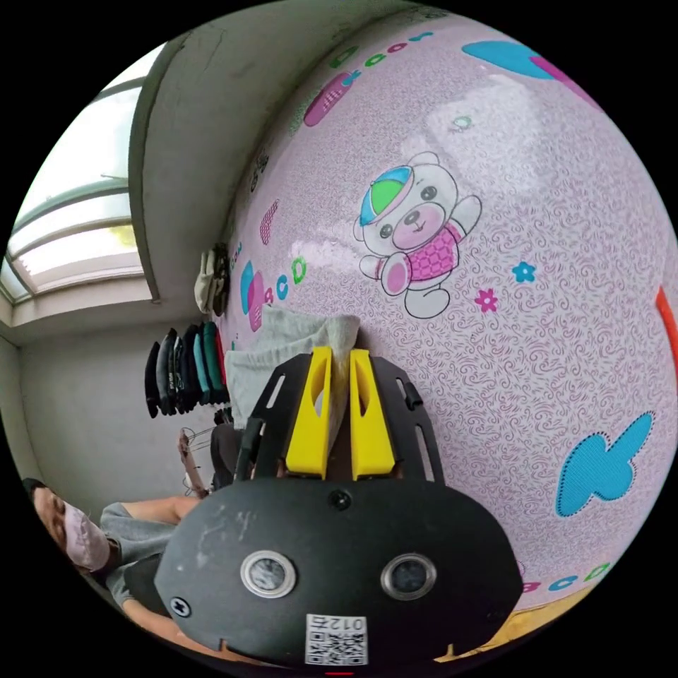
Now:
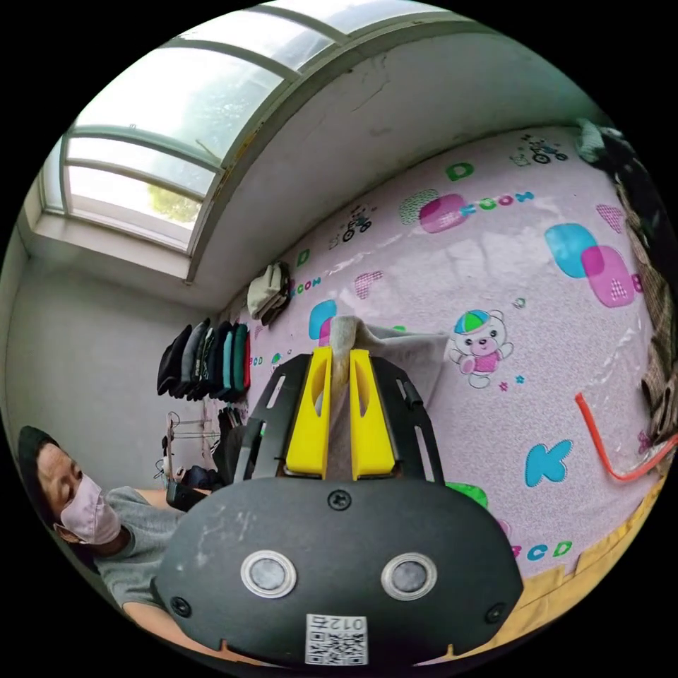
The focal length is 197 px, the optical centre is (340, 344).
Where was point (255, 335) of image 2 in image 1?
[221, 329]
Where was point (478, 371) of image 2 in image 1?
[422, 283]
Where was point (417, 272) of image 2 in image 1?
[306, 177]
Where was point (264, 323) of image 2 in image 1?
[219, 314]
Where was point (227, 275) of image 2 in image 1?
[185, 279]
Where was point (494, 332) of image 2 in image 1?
[432, 193]
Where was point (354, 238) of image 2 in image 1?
[259, 183]
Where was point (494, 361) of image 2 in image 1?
[450, 251]
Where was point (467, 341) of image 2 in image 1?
[386, 231]
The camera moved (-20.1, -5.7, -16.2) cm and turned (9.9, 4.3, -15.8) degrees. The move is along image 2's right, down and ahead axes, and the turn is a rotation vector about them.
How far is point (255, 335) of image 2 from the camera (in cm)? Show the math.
Match in image 1: (221, 329)
Lens distortion: too large to triangulate
Estimated depth ≈ 109.1 cm
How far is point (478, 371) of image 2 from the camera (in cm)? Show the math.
Match in image 1: (422, 283)
Lens distortion: too large to triangulate
Estimated depth ≈ 32.4 cm
